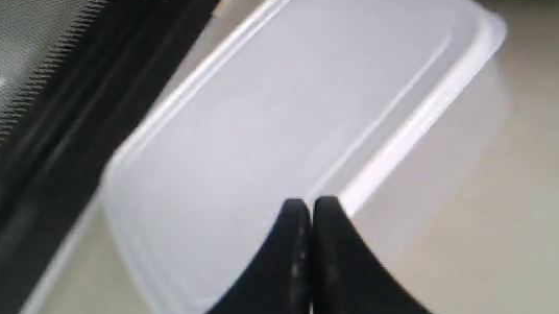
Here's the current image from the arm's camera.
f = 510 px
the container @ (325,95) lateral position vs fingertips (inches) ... right: 0.3
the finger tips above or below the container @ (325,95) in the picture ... below
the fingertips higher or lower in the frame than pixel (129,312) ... higher
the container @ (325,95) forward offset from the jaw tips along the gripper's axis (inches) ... 4.6
